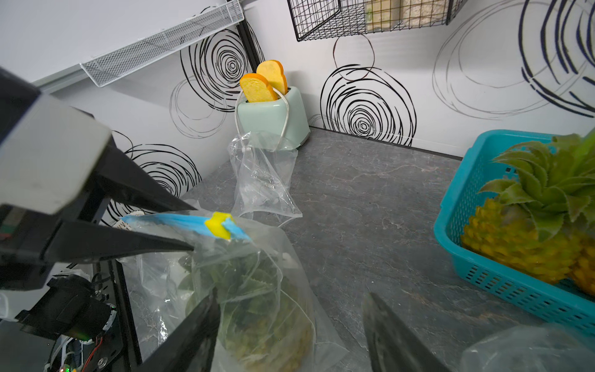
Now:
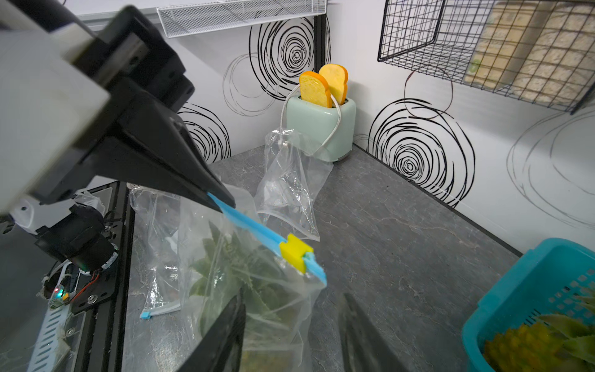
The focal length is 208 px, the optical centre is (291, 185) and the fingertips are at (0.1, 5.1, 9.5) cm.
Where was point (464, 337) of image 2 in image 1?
[439, 239]
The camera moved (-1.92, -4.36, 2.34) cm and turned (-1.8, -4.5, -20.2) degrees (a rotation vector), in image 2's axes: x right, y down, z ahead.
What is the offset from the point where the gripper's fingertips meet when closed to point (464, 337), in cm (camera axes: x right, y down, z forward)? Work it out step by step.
In image 1: (439, 239)
Lens distortion: small, but non-square pixels can throw off triangulation
Depth by eye: about 23.5 cm
Right of the camera: about 19.7 cm
Down from the camera: about 16.1 cm
Offset = (right, down, depth) - fingertips = (19.7, 16.1, 23.5) - (0.1, 5.1, 9.5) = (19.6, 11.0, 14.0) cm
Between the fingers? no
